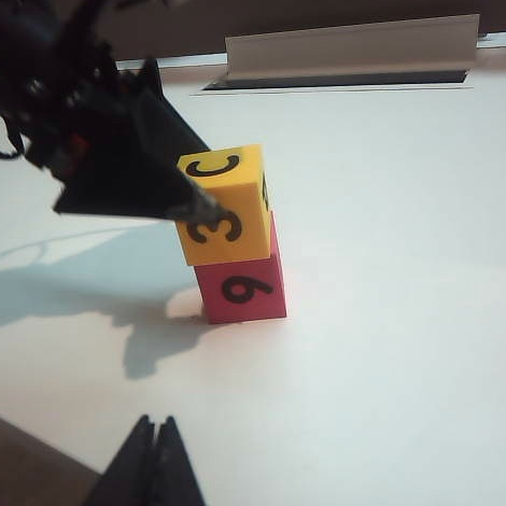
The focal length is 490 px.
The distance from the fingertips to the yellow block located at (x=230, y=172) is 19 cm.
